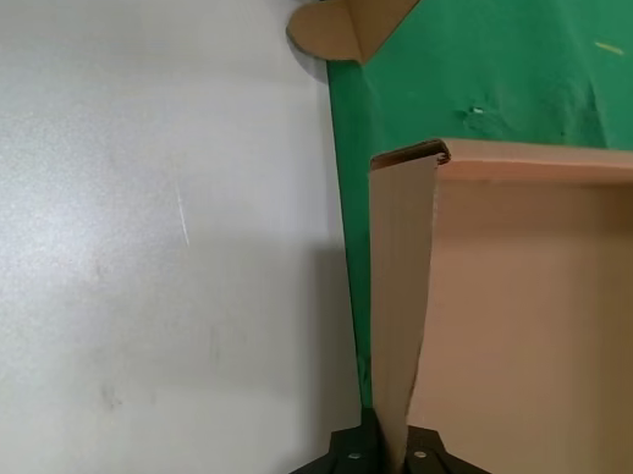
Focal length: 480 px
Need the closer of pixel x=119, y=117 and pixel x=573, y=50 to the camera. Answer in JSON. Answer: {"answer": "pixel x=119, y=117"}
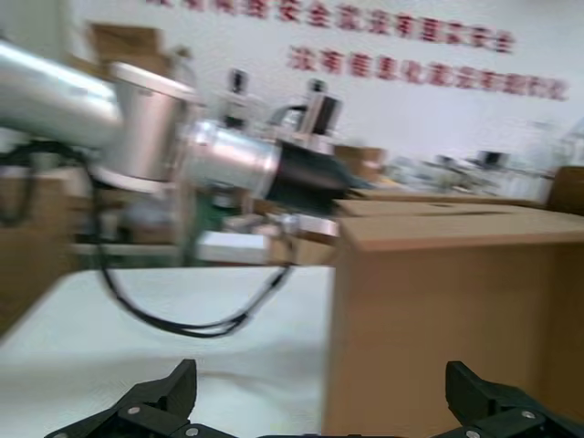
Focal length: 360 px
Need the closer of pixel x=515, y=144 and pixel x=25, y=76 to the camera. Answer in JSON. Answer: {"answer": "pixel x=25, y=76"}
